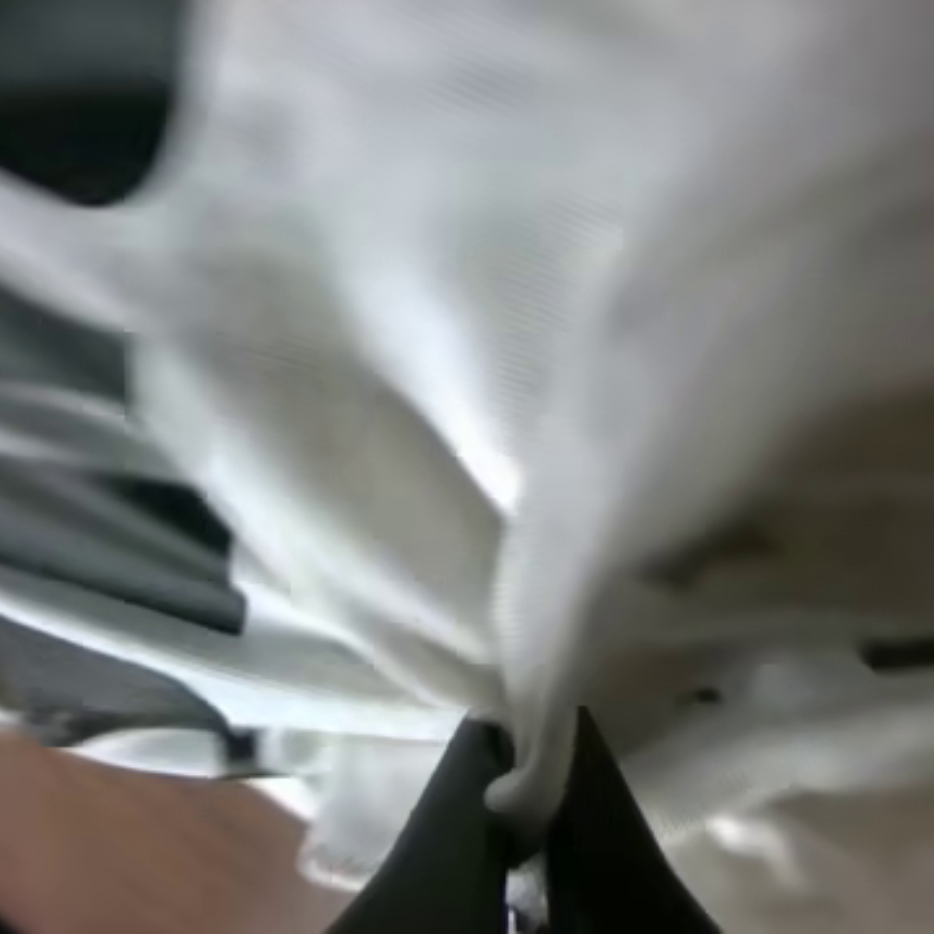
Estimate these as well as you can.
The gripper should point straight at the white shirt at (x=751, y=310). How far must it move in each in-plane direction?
0.025 meters right and 0.047 meters up
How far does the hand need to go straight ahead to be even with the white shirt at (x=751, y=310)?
0.022 meters
